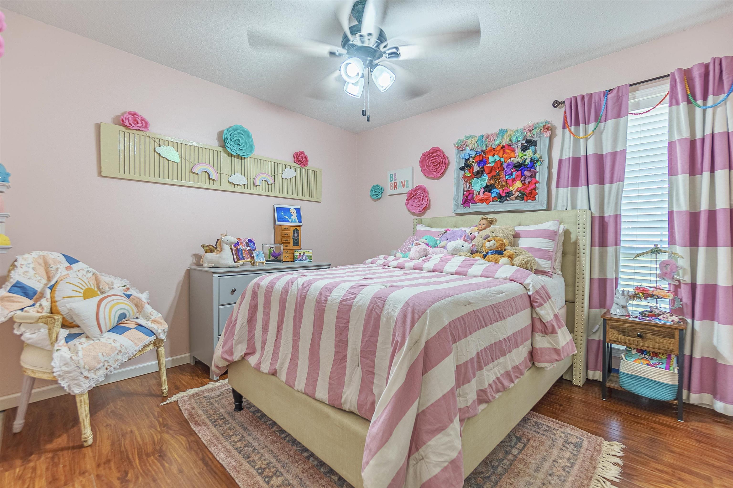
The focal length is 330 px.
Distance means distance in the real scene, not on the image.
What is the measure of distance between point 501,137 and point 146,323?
10.2 feet

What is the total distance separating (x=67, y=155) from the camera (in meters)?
2.28

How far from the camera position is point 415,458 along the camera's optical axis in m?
1.13

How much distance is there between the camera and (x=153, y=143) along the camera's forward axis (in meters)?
2.65

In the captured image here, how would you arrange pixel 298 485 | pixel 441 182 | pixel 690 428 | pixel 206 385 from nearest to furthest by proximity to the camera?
pixel 298 485 < pixel 690 428 < pixel 206 385 < pixel 441 182

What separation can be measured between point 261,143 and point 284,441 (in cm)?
267

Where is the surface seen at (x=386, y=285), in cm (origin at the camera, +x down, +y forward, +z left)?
(19, 153, -9)

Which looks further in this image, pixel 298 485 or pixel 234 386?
pixel 234 386

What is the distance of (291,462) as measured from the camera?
5.24 feet

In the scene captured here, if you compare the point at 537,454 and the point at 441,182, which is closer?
the point at 537,454

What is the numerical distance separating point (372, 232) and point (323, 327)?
2734 mm

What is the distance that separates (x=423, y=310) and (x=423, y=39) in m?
1.69

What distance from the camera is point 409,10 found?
2.02 meters

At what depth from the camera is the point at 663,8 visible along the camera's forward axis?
6.61ft

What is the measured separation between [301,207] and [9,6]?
97.2 inches

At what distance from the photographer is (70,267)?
6.83ft

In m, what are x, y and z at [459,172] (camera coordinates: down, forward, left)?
(-0.71, 3.29, -0.92)

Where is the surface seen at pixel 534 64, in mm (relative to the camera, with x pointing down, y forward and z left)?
(-1432, 2650, -1341)

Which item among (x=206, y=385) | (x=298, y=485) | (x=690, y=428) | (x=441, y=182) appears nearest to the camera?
(x=298, y=485)

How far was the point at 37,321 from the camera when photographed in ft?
5.54

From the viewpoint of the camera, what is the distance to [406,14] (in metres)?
2.06

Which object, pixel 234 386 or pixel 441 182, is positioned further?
pixel 441 182

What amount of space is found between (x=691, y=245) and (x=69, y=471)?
12.1 ft
